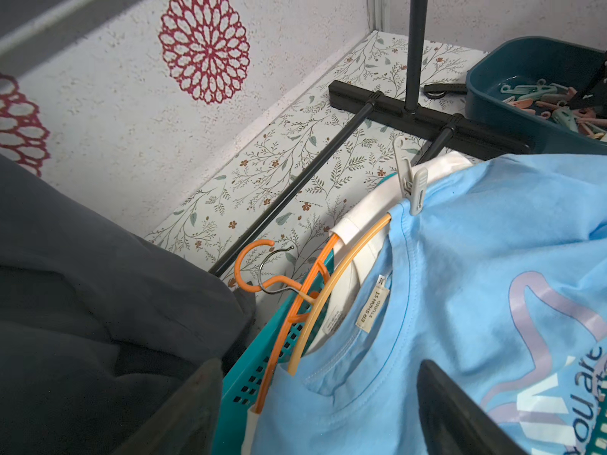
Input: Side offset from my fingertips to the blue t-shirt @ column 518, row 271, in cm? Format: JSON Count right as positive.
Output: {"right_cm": 15.2}
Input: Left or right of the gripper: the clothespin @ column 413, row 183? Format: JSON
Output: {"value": "right"}
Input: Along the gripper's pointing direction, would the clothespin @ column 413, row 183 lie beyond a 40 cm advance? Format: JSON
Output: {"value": false}
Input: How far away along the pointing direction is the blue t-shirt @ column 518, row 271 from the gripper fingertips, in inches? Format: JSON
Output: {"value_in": 4.1}
